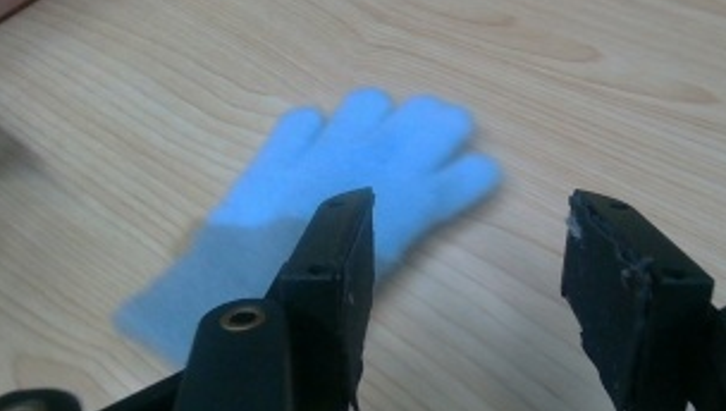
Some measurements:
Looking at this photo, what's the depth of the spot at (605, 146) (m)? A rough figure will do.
0.19 m
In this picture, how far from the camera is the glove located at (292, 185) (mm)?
186 mm
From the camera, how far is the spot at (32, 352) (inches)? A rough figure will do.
7 in
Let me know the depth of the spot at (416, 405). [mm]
152 mm
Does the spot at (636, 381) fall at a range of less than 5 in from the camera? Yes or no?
yes
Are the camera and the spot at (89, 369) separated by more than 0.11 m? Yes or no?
yes
